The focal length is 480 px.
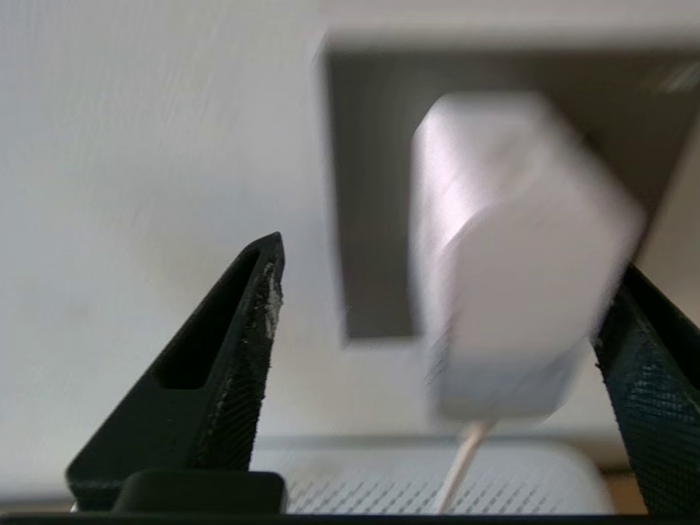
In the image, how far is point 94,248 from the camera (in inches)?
5.79

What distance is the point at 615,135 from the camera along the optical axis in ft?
0.370

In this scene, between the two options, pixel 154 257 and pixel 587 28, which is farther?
pixel 154 257

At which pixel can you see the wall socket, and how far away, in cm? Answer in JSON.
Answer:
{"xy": [373, 189], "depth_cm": 12.3}

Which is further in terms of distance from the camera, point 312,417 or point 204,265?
point 312,417

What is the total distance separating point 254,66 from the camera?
112 millimetres

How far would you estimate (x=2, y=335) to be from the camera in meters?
0.171

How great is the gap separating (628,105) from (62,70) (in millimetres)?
130

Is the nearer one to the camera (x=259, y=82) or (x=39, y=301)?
(x=259, y=82)

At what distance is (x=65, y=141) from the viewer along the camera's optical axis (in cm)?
12.5

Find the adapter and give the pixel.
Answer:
(504, 255)

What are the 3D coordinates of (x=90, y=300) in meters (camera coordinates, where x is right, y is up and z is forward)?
(-0.083, -0.012, 0.160)

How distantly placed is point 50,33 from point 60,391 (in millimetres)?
136

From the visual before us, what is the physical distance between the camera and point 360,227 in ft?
0.428

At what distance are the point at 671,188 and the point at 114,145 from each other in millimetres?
148

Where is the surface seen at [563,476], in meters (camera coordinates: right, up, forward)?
(0.080, -0.080, 0.173)

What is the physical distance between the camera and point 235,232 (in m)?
0.142

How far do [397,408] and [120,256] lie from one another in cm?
11.1

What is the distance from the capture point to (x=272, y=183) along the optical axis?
0.132 meters
